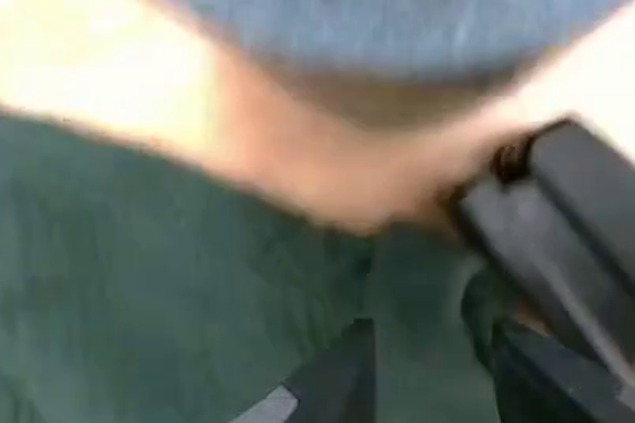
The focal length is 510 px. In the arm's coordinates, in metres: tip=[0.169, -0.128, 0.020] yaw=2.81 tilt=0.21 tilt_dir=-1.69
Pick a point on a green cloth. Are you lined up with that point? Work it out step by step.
Green cloth: at (112, 295)
Going straight down, the gripper lands at: (436, 309)
Gap right in the image ≈ -0.089 m
Gap up in the image ≈ 0.002 m
Image right, in the arm's axes = (cos(yaw), sin(yaw)) = (cos(2.81), sin(2.81)) = (-0.946, 0.326)
Image up, in the arm's axes = (-sin(yaw), cos(yaw)) = (-0.326, -0.946)
Move = gap right × image right + gap up × image up = -0.089 × (-0.946, 0.326) + 0.002 × (-0.326, -0.946) = (0.084, -0.031) m
Goal = tip + move = (0.169, -0.128) + (0.084, -0.031) = (0.253, -0.159) m
Distance to move = √(0.084² + (-0.031)²) = 0.090 m
Lined up (within 0.02 m)? 0.090 ≥ 0.02, so no
